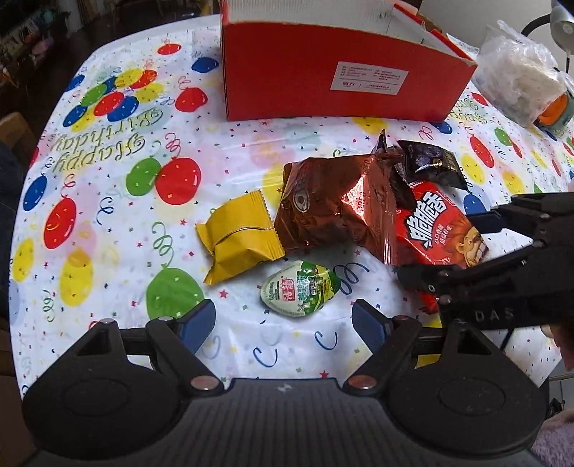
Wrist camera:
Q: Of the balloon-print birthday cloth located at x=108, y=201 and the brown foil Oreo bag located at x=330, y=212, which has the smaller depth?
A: the brown foil Oreo bag
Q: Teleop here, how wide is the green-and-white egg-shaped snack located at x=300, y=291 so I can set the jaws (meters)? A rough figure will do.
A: 0.04 m
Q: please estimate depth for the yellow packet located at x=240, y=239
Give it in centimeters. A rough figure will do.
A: 17 cm
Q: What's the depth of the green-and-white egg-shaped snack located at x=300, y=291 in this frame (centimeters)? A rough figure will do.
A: 17 cm
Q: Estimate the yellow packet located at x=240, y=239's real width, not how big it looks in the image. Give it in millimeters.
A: 50 mm
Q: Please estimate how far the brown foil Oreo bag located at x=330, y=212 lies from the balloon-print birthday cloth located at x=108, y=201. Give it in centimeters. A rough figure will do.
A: 19 cm
